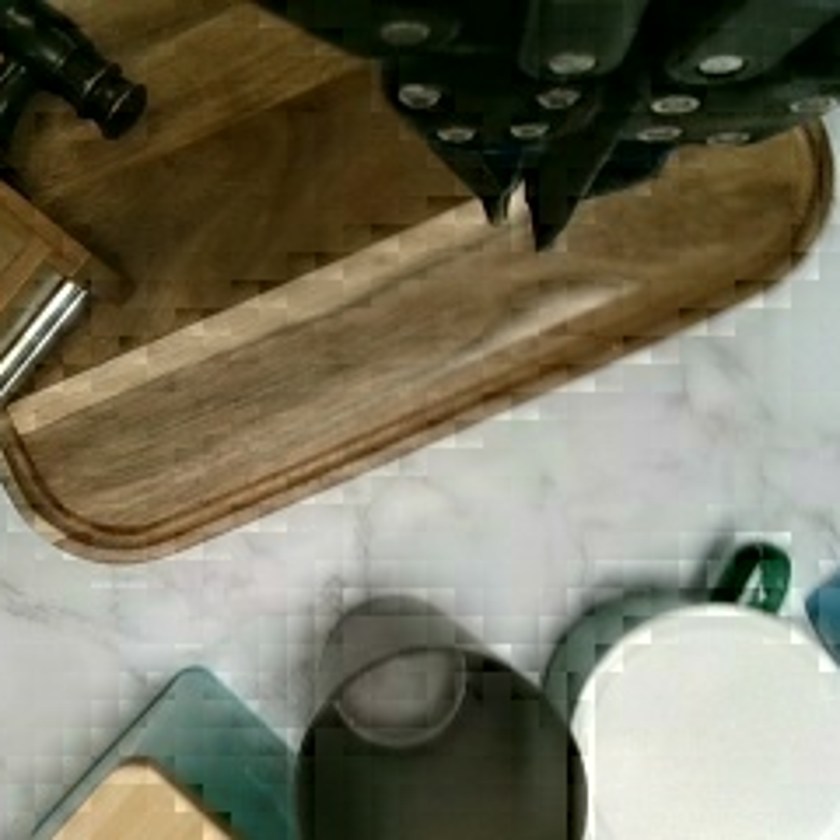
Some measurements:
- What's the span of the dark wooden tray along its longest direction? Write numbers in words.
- three hundred ninety-seven millimetres
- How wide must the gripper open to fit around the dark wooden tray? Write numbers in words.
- ninety-one millimetres
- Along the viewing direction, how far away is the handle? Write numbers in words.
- four hundred eight millimetres
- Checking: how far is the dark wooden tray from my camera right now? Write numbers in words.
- four hundred eighty-three millimetres
